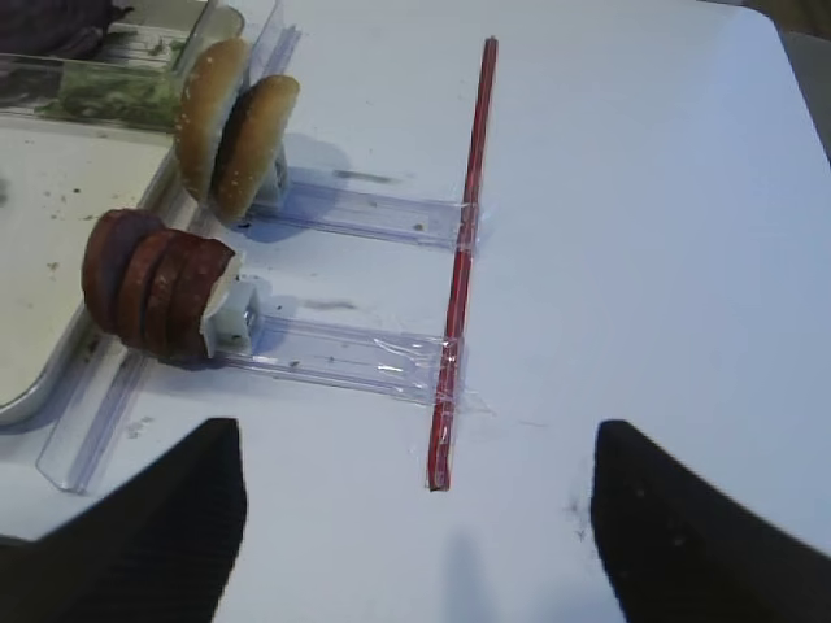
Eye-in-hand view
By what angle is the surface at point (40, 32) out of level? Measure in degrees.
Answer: Around 22 degrees
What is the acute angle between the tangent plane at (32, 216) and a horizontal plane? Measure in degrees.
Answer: Around 0 degrees
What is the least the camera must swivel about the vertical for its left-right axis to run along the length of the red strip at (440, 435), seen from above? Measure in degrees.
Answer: Around 82 degrees
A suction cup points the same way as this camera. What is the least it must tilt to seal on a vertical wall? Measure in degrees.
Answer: Around 55 degrees
